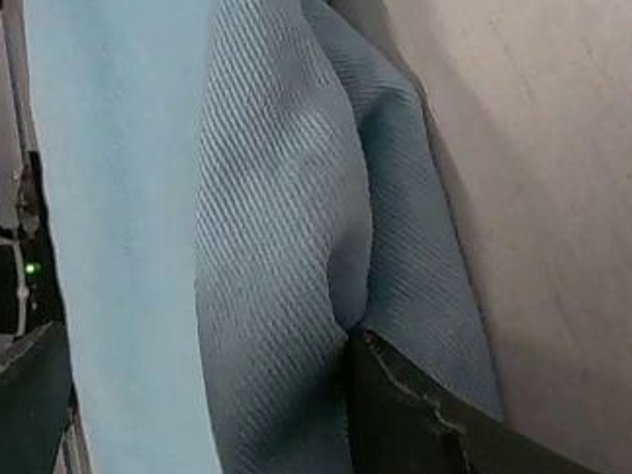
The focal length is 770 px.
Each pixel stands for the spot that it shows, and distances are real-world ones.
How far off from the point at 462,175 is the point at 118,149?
0.19 metres

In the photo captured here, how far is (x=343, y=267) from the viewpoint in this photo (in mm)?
149

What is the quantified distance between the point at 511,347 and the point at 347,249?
0.119 ft

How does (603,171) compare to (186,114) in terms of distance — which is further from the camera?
(186,114)

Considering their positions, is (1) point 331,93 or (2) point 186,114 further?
(2) point 186,114

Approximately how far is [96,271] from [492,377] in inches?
8.45

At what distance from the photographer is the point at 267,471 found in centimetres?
13.7

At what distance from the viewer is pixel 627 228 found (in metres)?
0.13

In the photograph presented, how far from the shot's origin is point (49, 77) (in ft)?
1.10

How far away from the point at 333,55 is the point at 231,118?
3.2 centimetres

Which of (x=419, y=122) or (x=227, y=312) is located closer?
(x=227, y=312)

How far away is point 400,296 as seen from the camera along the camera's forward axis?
6.17 inches

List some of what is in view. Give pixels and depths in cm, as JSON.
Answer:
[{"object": "trousers", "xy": [182, 71], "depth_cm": 26.2}]

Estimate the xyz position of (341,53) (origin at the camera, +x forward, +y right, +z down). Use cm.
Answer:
(17.2, 0.5, -4.0)

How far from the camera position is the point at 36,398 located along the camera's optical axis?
119 mm

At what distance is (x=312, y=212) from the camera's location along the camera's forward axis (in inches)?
5.66

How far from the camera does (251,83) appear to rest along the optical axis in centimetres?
15.4

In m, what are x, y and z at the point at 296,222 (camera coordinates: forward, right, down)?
(0.143, -0.004, -0.003)
